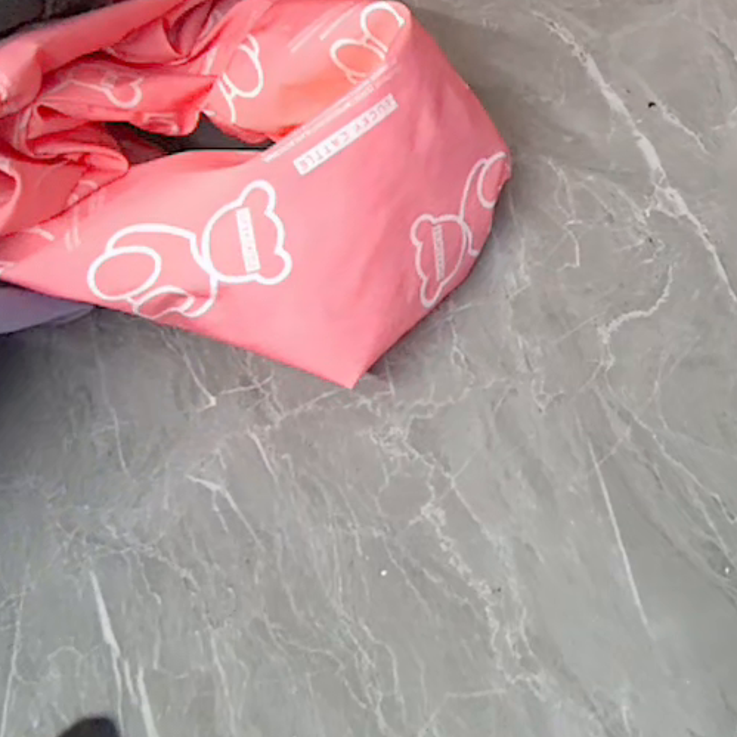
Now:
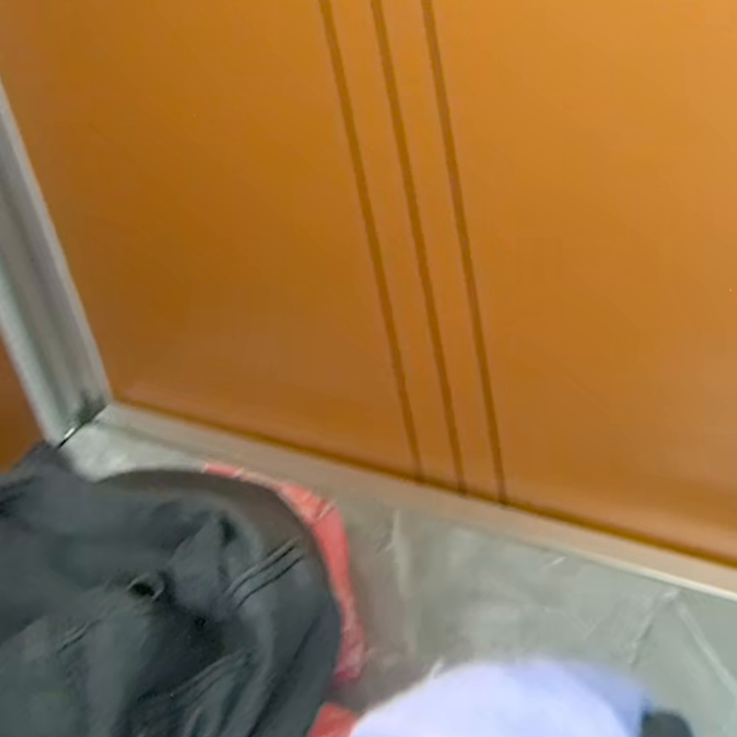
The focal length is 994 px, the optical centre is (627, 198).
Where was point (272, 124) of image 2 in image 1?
out of view
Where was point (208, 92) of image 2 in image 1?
out of view
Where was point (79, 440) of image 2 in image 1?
out of view
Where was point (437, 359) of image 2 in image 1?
out of view
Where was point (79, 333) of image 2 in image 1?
out of view
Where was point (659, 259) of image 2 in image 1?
out of view
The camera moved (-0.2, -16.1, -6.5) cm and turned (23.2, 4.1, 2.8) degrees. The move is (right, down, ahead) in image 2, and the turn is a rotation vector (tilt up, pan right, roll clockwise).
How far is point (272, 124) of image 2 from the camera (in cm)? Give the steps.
Match in image 1: out of view, so can't triangulate
Depth by eye ≈ 66.6 cm
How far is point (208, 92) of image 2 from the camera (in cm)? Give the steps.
Match in image 1: out of view, so can't triangulate
Depth by eye ≈ 67.5 cm
